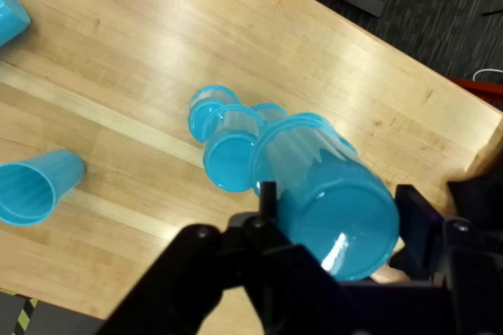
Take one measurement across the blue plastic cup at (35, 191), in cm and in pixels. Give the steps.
True span ≈ 7.2 cm
Edge pixels: (27, 159), (43, 220)
Span in the image = sqrt((43 - 27)^2 + (220 - 159)^2) = 63 px
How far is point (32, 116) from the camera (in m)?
0.471
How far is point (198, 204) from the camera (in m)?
0.527
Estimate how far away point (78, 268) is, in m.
0.532
